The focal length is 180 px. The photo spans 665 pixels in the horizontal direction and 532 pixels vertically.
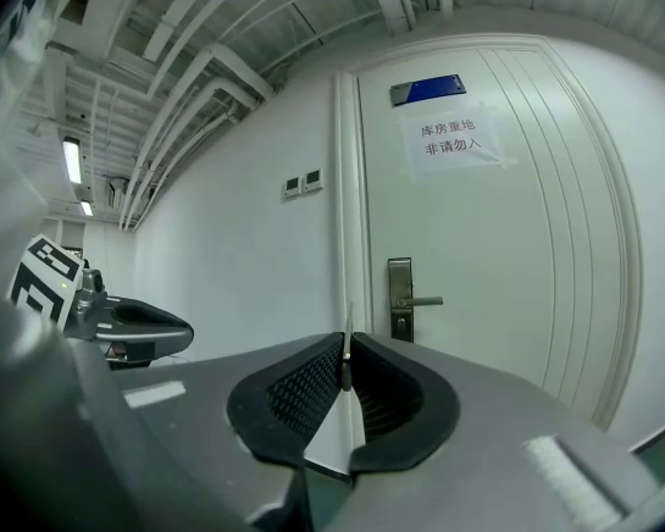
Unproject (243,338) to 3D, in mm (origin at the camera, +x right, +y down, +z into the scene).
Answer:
(-476, 389, 925)

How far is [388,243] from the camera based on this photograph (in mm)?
546

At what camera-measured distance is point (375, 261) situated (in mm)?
569

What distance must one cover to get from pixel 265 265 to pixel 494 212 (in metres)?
0.884

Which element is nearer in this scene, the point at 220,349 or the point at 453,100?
the point at 453,100

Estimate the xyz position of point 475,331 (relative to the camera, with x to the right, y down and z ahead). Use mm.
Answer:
(393, 192, 419)

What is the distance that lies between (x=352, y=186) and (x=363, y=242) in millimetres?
201

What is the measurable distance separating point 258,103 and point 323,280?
126.9 cm

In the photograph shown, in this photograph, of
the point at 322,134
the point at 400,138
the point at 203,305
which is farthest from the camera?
the point at 203,305

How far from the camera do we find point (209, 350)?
3.795 ft

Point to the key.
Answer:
(347,345)

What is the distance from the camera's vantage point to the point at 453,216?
44.7cm

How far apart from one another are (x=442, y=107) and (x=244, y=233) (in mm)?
1025

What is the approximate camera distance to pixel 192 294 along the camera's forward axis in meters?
1.287

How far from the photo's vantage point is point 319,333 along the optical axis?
68.1 cm

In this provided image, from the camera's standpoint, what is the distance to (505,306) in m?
0.376

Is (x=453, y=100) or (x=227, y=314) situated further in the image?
(x=227, y=314)

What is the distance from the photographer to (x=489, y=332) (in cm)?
39.7
